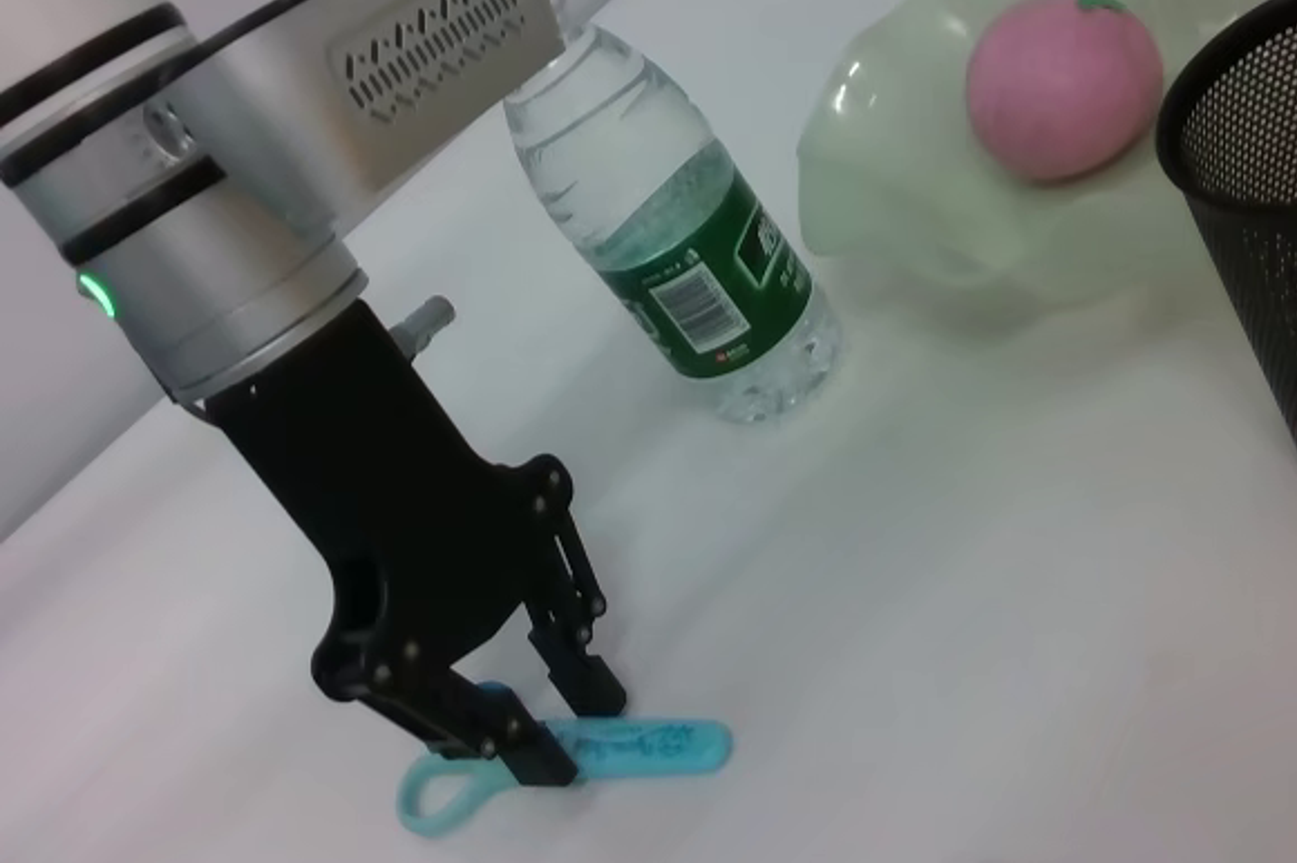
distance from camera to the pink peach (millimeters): 445
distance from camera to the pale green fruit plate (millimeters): 490
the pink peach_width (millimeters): 65
